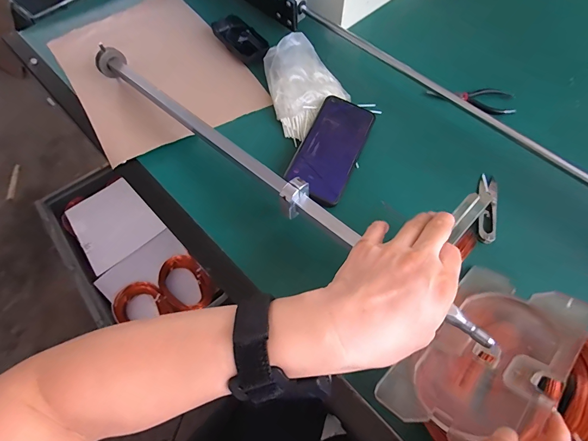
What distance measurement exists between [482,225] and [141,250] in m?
0.880

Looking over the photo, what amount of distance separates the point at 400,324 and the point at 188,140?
38.9cm

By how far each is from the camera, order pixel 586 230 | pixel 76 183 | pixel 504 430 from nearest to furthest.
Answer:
pixel 504 430 < pixel 586 230 < pixel 76 183

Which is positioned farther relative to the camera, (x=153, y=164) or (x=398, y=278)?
(x=153, y=164)

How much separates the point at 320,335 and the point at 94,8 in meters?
0.774

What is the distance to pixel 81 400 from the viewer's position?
0.643 feet

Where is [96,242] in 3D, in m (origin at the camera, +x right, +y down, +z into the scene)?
(-0.581, 0.065, 0.985)

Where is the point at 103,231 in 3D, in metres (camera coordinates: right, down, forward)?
(-0.567, 0.033, 0.998)

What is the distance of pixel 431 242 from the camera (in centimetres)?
24.0

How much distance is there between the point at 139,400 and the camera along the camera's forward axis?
0.201m

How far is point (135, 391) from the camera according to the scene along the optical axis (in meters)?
0.200

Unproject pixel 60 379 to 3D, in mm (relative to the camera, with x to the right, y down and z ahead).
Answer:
(-141, 96, 202)

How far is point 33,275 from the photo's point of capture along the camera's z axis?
1212mm

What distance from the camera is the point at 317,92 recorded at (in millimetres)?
490

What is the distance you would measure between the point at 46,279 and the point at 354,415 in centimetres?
125.3

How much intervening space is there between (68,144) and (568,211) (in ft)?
5.651

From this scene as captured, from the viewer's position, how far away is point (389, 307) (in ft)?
0.683

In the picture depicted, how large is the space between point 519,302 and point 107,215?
1.057 metres

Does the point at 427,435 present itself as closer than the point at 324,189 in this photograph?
Yes

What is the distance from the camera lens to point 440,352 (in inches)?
12.68

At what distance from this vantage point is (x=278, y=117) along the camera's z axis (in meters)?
0.490

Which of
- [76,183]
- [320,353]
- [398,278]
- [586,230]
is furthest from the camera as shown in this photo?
[76,183]
